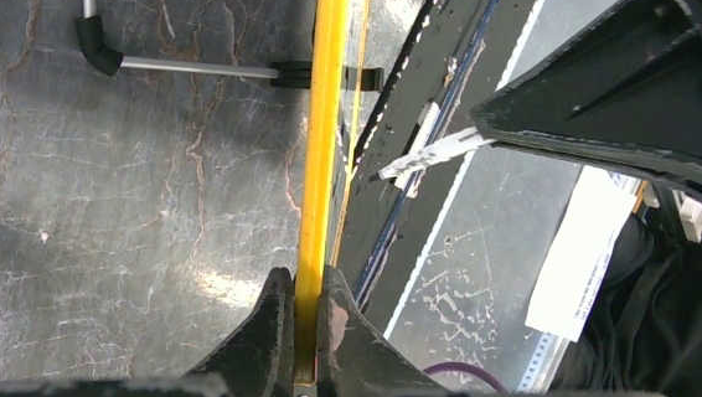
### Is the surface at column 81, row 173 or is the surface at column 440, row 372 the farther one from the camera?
The surface at column 440, row 372 is farther.

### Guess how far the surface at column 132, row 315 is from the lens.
Roughly 0.270 m.

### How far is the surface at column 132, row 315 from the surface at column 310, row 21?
0.187 m

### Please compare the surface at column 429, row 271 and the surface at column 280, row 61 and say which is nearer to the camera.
The surface at column 280, row 61 sits closer.

